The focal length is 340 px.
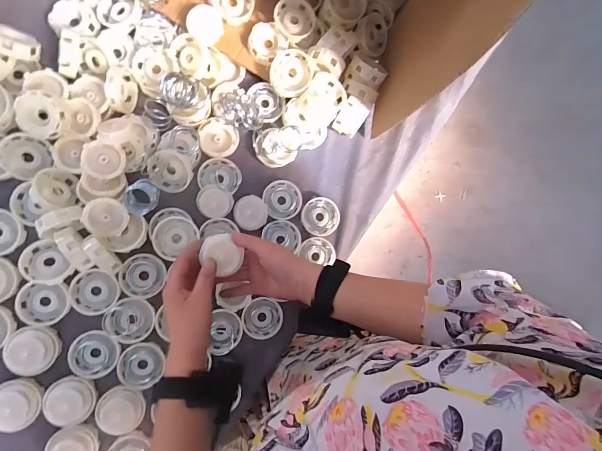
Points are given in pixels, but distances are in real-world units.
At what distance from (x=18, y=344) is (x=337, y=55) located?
0.572 metres

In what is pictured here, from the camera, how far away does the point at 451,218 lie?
44.43 inches

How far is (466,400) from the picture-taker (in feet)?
0.704

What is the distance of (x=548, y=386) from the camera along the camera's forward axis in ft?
0.739

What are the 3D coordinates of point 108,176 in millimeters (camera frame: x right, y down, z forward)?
(-258, -66, 448)

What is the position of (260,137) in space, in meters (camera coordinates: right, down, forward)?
(-0.061, -0.134, 0.512)

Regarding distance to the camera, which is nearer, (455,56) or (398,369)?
(398,369)

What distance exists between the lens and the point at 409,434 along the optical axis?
0.215 metres

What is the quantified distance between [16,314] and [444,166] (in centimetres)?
110.3

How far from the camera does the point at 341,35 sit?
485 mm

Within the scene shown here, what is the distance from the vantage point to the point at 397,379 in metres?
0.246

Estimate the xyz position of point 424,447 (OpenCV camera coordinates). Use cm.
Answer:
(7.4, 13.4, 20.4)

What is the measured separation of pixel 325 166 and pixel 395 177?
12.0 centimetres

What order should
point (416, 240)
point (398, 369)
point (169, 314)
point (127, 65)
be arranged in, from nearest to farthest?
point (398, 369)
point (169, 314)
point (127, 65)
point (416, 240)

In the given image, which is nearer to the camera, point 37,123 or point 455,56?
point 455,56

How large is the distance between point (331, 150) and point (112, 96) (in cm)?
32.4

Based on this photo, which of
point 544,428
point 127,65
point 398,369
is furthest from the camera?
point 127,65

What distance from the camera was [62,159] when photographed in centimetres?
45.2

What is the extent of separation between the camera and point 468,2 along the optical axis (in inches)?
14.22

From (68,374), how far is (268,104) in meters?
0.475

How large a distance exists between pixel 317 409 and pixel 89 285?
367 mm

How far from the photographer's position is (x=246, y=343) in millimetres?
506

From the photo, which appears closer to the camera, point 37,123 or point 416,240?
point 37,123
